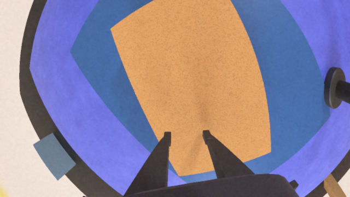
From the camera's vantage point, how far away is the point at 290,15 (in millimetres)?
116

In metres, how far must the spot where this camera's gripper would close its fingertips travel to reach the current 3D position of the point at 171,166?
0.168

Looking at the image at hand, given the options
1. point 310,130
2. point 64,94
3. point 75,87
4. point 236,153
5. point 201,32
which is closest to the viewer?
point 201,32

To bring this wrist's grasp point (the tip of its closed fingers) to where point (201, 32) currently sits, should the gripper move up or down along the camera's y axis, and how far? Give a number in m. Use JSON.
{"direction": "up", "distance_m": 0.093}

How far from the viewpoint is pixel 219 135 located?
0.406 ft

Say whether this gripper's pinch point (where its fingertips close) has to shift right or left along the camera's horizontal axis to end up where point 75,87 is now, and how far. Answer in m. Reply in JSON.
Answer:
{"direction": "left", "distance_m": 0.264}

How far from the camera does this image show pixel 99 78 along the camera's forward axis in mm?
221

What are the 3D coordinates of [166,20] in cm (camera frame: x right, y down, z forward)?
(-0.9, -7.3, 10.4)

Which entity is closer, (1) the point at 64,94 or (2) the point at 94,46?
(2) the point at 94,46

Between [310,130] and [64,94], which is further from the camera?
[64,94]

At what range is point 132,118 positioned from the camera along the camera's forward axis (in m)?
0.228

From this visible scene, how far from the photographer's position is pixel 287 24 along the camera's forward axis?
124 mm

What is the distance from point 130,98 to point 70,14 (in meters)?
0.294

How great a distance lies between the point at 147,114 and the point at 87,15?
0.879 ft

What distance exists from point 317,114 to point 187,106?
0.953 ft

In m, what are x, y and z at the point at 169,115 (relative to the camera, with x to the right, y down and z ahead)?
(-0.005, 0.018, 0.129)

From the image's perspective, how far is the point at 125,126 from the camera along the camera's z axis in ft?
0.781

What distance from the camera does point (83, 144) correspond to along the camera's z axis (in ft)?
1.004

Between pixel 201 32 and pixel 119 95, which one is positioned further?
pixel 119 95

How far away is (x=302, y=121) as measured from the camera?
0.514 feet

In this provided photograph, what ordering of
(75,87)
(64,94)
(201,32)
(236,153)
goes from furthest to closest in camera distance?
(64,94) → (75,87) → (236,153) → (201,32)

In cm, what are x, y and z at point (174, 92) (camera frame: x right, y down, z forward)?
(-0.1, -0.6, 12.1)

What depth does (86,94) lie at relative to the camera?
0.802 ft

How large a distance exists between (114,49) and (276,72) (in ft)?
0.914

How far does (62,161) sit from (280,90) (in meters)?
2.842

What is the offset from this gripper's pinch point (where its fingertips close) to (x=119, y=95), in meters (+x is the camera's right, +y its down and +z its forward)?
(-0.114, -0.040, 0.100)
